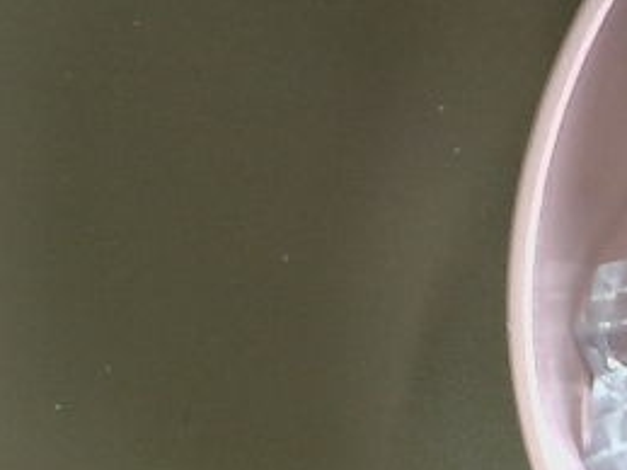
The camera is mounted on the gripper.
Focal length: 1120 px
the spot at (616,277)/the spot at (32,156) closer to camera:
The spot at (616,277).
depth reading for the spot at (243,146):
0.273m.
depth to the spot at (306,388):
0.285m.
